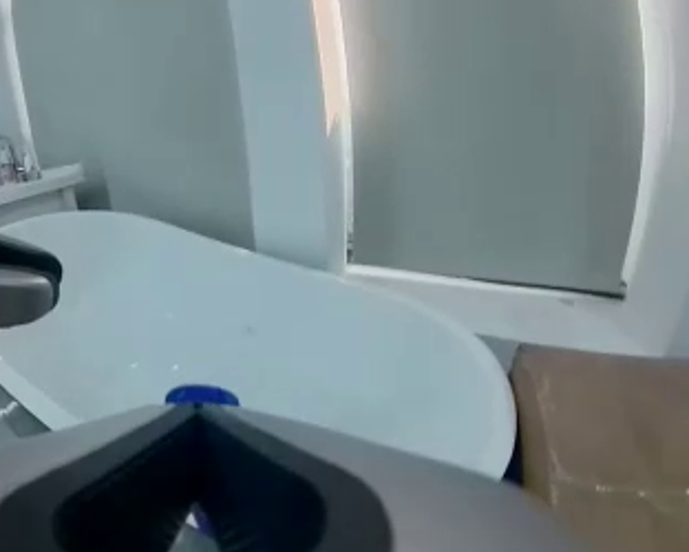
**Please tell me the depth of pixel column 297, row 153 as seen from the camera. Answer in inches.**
29.3

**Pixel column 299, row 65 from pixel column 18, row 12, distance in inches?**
66.5

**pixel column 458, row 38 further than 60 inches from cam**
no

